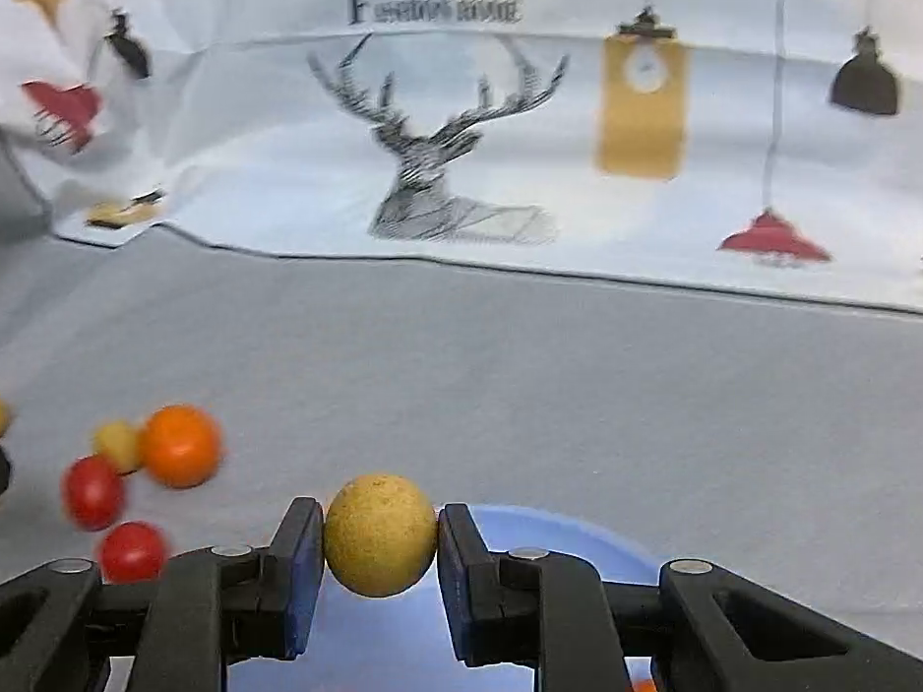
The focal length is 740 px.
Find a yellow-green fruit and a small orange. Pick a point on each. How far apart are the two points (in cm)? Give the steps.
Yellow-green fruit: at (380, 524), depth ≈ 13.4 cm
Small orange: at (178, 444), depth ≈ 33.2 cm
Offset in the image plane ≈ 9.6 cm
Depth offset = 33.2 - 13.4 = 19.8 cm
Distance = √(offset in the image plane² + depth offset²) = √(9.6² + 19.8²) = 22.0 cm
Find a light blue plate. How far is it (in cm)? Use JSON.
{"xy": [380, 658], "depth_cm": 26.8}
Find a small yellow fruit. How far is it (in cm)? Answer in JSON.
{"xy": [112, 440], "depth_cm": 34.2}
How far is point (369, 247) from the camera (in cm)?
48.1
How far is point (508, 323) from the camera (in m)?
0.414
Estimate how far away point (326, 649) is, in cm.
27.1
